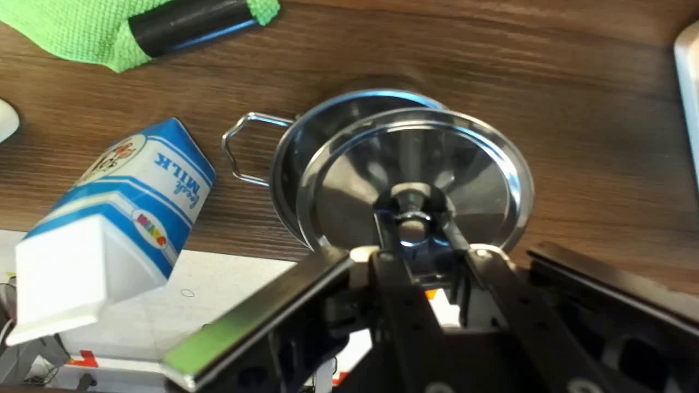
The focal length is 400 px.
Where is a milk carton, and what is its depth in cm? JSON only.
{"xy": [123, 210], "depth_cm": 15.2}
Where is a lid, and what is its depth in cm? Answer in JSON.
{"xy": [413, 164], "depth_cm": 17.3}
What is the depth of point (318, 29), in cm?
18.4
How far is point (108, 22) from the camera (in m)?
0.176
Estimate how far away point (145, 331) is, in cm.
134.3
